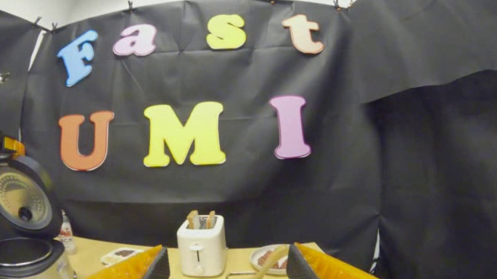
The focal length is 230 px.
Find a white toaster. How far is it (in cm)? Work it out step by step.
Pixel: (202, 248)
Edge pixels: (178, 248), (225, 242)
Apparent span = sqrt((225 - 178)^2 + (248 - 242)^2) = 47 px
True span: about 13.2 cm
Distance from the camera = focal length * true span / apparent span = 230 * 13.2 / 47 = 64.6 cm
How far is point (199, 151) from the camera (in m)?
1.001
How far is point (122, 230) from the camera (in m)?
0.952
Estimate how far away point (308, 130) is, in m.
0.977
